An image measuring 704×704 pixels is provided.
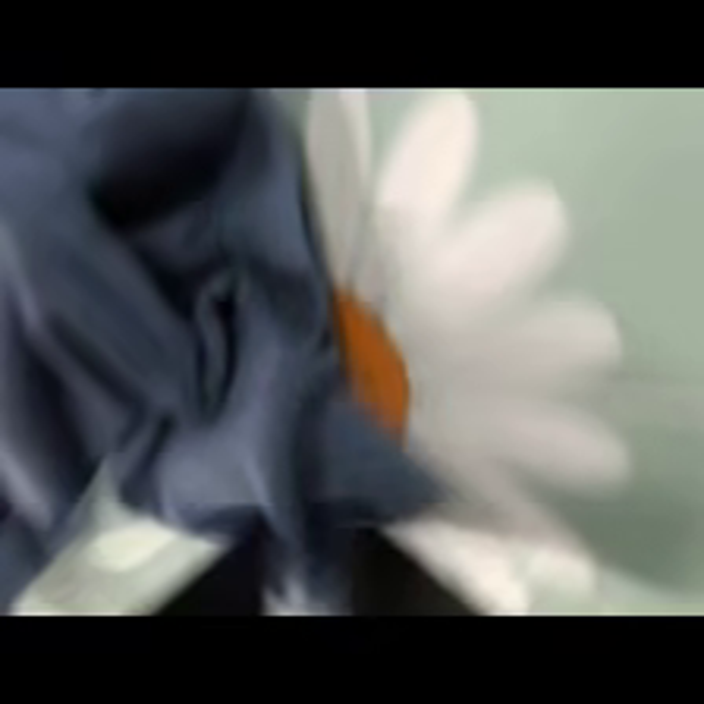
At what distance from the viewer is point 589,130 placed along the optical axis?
100mm

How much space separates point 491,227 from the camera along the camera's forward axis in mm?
116

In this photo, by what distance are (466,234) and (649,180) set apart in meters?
0.03

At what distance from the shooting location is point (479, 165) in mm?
112

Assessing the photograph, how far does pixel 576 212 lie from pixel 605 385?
0.096ft

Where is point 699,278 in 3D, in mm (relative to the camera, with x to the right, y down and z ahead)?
(56, -16, 102)

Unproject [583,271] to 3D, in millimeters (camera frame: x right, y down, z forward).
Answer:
(43, -18, 111)

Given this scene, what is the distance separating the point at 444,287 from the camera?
11.7 cm

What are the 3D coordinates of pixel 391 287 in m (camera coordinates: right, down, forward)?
(0.014, -0.017, 0.121)

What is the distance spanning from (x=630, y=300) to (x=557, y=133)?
0.03m

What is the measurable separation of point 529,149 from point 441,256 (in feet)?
0.07

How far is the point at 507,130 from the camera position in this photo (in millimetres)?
107

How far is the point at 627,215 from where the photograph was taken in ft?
0.34

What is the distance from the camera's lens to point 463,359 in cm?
12.1

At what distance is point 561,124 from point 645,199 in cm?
1.6

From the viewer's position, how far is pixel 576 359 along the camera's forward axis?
0.12 metres

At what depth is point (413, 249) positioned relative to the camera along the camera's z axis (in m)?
0.12
